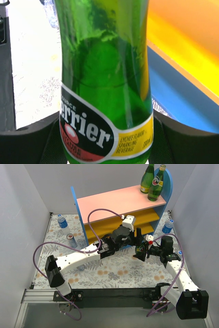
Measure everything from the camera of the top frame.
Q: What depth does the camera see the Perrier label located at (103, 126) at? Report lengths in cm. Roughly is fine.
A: 6 centimetres, roughly.
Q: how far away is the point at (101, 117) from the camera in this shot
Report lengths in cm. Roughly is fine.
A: Roughly 6 centimetres from the viewpoint.
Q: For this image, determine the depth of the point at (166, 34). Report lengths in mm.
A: About 221 millimetres from the camera.
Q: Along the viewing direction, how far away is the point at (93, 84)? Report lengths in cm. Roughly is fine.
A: The point at (93, 84) sits about 6 centimetres away.
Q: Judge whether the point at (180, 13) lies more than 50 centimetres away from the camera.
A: no
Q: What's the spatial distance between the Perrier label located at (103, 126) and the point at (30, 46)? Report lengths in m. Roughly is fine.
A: Straight line: 0.42 metres.
